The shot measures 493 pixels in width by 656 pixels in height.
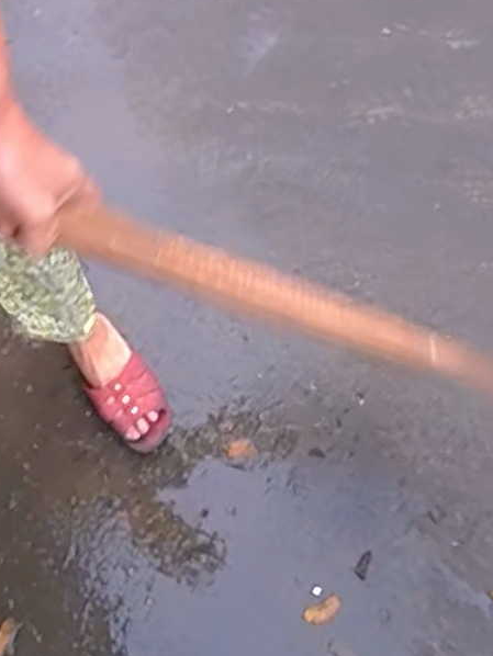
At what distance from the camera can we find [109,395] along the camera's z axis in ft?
3.63

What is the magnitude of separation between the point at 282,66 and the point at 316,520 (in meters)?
0.79

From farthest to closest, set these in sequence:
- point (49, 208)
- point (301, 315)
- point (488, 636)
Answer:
point (488, 636), point (301, 315), point (49, 208)

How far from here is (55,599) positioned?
106.2 centimetres

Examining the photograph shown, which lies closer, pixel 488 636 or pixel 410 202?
pixel 488 636

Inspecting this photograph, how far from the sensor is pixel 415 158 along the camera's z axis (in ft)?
4.29

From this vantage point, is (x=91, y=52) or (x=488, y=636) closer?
(x=488, y=636)

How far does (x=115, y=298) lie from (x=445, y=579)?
0.66 m

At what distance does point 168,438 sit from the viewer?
114.0 centimetres

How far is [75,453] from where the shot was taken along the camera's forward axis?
1.12m

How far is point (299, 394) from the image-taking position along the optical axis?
1183 millimetres

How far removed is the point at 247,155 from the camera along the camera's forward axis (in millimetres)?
1292

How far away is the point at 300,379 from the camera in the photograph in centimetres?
119.0

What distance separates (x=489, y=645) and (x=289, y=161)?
818 mm

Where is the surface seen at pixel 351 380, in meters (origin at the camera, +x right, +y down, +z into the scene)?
(0.166, 0.083, 1.188)

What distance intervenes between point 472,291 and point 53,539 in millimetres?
771

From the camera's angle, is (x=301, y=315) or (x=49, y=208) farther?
(x=301, y=315)

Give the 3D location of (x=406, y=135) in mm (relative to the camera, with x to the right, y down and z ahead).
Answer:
(279, -337, 1323)

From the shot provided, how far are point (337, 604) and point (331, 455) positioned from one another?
217 millimetres

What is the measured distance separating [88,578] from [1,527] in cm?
15.6

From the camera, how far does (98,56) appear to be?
1.34 m

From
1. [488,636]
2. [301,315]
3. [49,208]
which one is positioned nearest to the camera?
[49,208]

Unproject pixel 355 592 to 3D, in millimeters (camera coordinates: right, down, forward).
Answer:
(158, 389, 1096)
